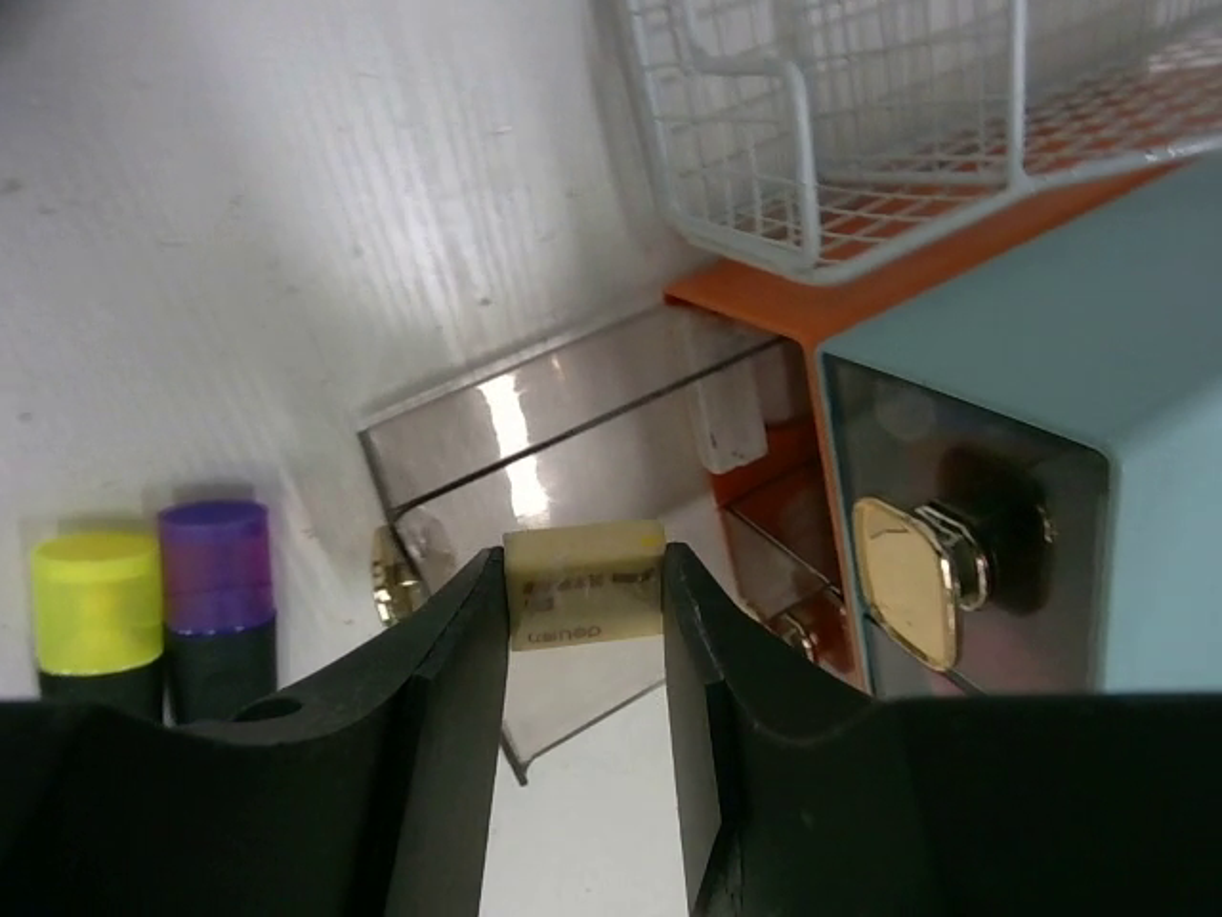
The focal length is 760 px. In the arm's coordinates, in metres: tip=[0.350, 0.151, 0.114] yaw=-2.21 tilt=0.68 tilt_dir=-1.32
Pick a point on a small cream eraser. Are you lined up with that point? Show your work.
Small cream eraser: pixel (587, 587)
Where the gripper would land if it went straight down: (588, 561)
Error right in the picture ≈ -0.006 m
Error up in the picture ≈ 0.001 m
Picture right, in the arm's axes = (cos(yaw), sin(yaw)) = (cos(-2.21), sin(-2.21)) = (-0.597, -0.803)
Picture up, in the arm's axes = (-sin(yaw), cos(yaw)) = (0.803, -0.597)
Move = error right × picture right + error up × picture up = -0.006 × (-0.597, -0.803) + 0.001 × (0.803, -0.597) = (0.004, 0.004) m
Goal = tip + move = (0.350, 0.151) + (0.004, 0.004) = (0.354, 0.155) m
Length of the move = √(0.004² + 0.004²) = 0.006 m
Lined up (within 0.02 m)? 0.006 < 0.02, so yes
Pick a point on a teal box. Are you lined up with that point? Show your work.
Teal box: pixel (1070, 325)
Where the gripper would land if it went straight down: (588, 561)
Error right in the picture ≈ 0.087 m
Error up in the picture ≈ 0.044 m
Picture right, in the arm's axes = (cos(yaw), sin(yaw)) = (cos(-2.21), sin(-2.21)) = (-0.597, -0.803)
Picture up, in the arm's axes = (-sin(yaw), cos(yaw)) = (0.803, -0.597)
Move = error right × picture right + error up × picture up = 0.087 × (-0.597, -0.803) + 0.044 × (0.803, -0.597) = (-0.017, -0.096) m
Goal = tip + move = (0.350, 0.151) + (-0.017, -0.096) = (0.333, 0.055) m
Length of the move = √((-0.017)² + (-0.096)²) = 0.097 m
Lined up (within 0.02 m)? 0.097 ≥ 0.02, so no
